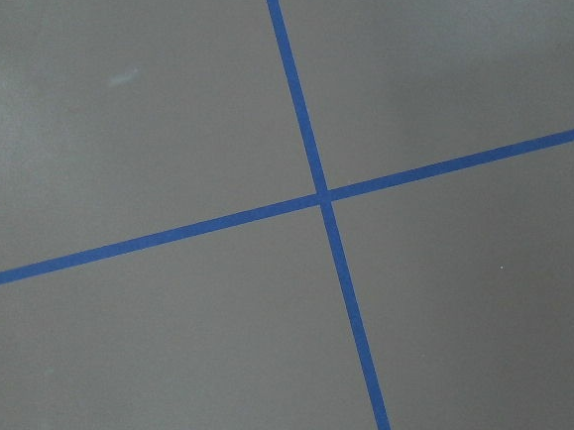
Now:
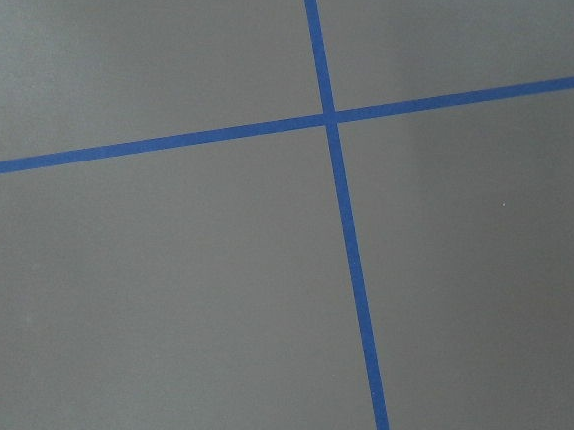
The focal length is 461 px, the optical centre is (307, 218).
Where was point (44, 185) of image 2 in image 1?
[48, 291]
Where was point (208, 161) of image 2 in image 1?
[208, 252]
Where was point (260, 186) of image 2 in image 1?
[261, 271]
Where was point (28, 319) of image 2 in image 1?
[45, 425]
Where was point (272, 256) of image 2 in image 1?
[278, 339]
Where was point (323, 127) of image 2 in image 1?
[318, 207]
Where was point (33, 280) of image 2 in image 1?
[46, 386]
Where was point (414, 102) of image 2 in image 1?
[405, 174]
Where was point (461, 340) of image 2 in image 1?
[472, 405]
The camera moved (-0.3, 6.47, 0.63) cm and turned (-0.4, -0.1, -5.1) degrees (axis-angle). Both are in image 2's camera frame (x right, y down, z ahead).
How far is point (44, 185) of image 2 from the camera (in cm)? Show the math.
Same point in image 1: (48, 291)
Lens distortion: small
Corrected for the turn = (48, 291) rotated by (0.4, 0.1, 5.1) degrees = (44, 264)
Disparity in y = 264 − 185 = 79 px
Pixels from centre = 264 − 218 = 46 px
Depth = (focal length × move down − pixels from centre × move ahead) / disparity = (461 × 6.47 − 46 × 0.63) / 79 = (2982.67 − 28.98) / 79 = 2953.69 / 79 = 37.4 cm
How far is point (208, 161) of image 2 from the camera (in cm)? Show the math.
Same point in image 1: (208, 252)
Lens distortion: small
Corrected for the turn = (208, 252) rotated by (0.4, 0.1, 5.1) degrees = (206, 240)
Disparity in y = 240 − 161 = 79 px
Pixels from centre = 240 − 218 = 22 px
Depth = (focal length × move down − pixels from centre × move ahead) / disparity = (461 × 6.47 − 22 × 0.63) / 79 = (2982.67 − 13.86) / 79 = 2968.81 / 79 = 37.6 cm
